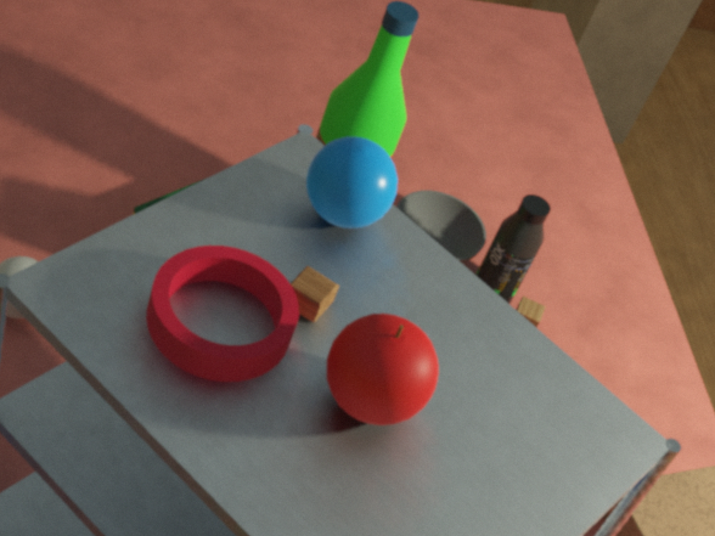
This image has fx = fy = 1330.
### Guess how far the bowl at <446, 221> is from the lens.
144.3 cm.

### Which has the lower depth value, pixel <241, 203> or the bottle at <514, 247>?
Pixel <241, 203>.

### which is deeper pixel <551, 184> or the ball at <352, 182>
Pixel <551, 184>.

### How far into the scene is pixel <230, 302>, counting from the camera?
90.8 cm.

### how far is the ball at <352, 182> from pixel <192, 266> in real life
13.0 cm.

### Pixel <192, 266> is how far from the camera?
89.5 cm.

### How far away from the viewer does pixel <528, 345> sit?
95.7 cm.

